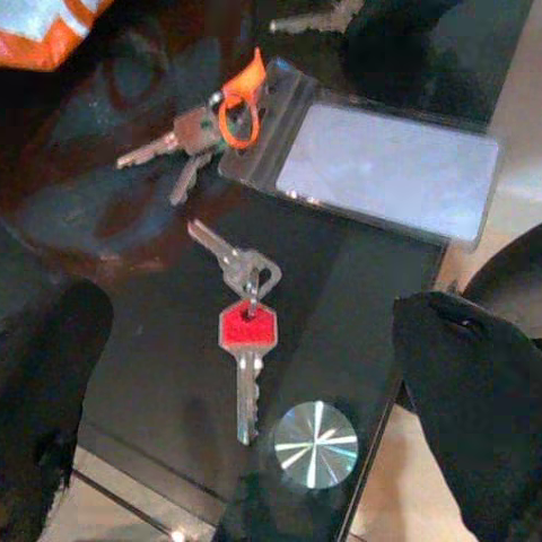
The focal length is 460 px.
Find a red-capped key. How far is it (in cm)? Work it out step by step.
Location: (247, 338)
Endpoints: (248, 300), (248, 444)
Size in pixels = 444 - 300 = 144 px
Physical size: about 5.3 cm
Depth = focal length * physical size / size in pixels = 460 * 5.3 / 144 = 16.9 cm
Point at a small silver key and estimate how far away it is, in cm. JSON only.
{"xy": [238, 262], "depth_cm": 18.8}
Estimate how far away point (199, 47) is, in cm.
25.3
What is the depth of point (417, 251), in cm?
18.3
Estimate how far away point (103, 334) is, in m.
0.098
